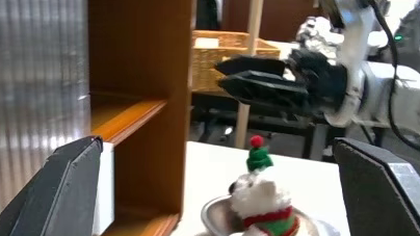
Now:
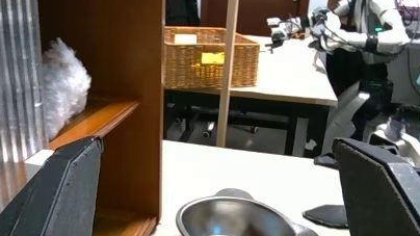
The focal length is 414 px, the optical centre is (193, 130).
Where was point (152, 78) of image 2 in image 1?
[179, 80]
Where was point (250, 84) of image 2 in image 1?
hidden
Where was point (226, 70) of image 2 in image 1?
hidden
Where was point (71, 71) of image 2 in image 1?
moved
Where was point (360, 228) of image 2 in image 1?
on the gripper
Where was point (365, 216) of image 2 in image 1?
on the gripper
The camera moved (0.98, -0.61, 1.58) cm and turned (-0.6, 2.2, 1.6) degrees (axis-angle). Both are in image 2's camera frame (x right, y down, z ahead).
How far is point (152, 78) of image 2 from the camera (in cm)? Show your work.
In image 1: (179, 80)
Lens distortion: small
Corrected for the turn = (179, 80) rotated by (0.6, -2.2, -1.6) degrees = (162, 76)
Parallax in x = 162 - 152 = 10 px
Pixels from centre = 162 - 193 = -31 px
Depth = (focal length * move right - pixels from centre * move ahead) / parallax = (414 * 0.98 - (-31) * 1.58) / 10 = (405.72 - (-48.98)) / 10 = 454.7 / 10 = 45.5 cm
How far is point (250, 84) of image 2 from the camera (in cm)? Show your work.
In image 1: hidden, so can't triangulate
Depth: about 128.2 cm
